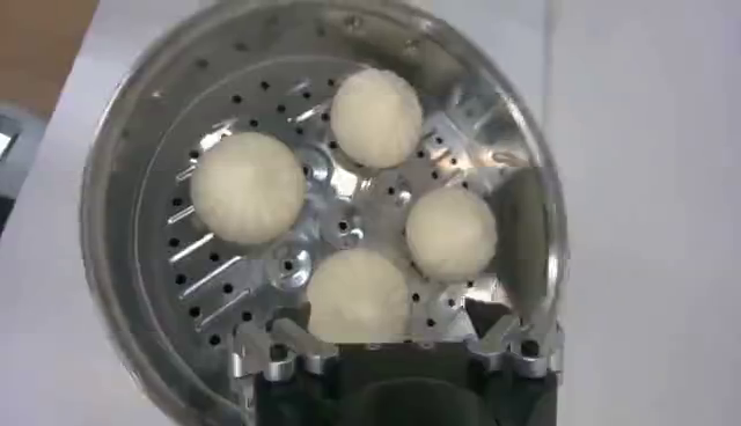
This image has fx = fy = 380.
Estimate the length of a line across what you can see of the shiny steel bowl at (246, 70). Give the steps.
Real span ≈ 29.1 cm
Edge pixels: (83, 255), (535, 126)
Span in the image = √((535 − 83)² + (255 − 126)²) = 470 px
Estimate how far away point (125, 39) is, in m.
0.417
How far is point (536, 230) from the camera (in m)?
0.273
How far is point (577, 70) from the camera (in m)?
0.537
